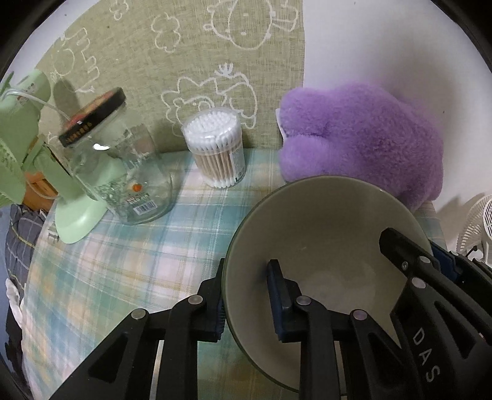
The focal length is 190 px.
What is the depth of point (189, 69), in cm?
16.4
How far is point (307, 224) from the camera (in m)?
0.121
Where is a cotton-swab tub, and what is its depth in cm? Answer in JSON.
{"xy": [216, 151], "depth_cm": 16.8}
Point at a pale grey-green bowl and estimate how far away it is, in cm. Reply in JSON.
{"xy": [322, 233], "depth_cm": 12.3}
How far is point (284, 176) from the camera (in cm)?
19.2
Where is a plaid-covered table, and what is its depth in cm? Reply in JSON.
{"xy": [129, 261], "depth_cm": 17.7}
